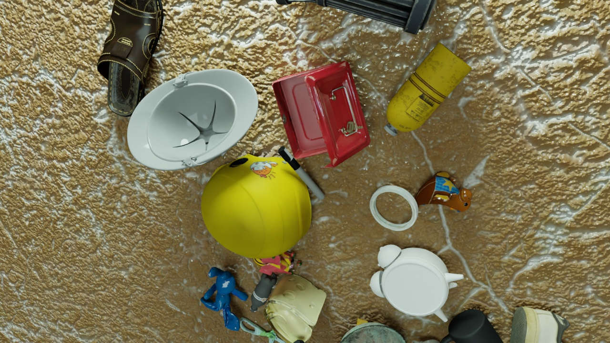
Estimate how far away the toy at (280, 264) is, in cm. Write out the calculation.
Edge pixels: (259, 271), (301, 261)
Physical size: about 9.2 cm
Apparent size = sqrt((301 - 259)^2 + (271 - 261)^2) = 43 px
Focal length: about 440 px
Depth = focal length * physical size / apparent size = 440 * 9.2 / 43 = 94.1 cm
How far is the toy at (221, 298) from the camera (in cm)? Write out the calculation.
Edge pixels: (212, 267), (237, 330)
Physical size: about 15.6 cm
Apparent size = sqrt((237 - 212)^2 + (330 - 267)^2) = 68 px
Depth = focal length * physical size / apparent size = 440 * 15.6 / 68 = 100.9 cm
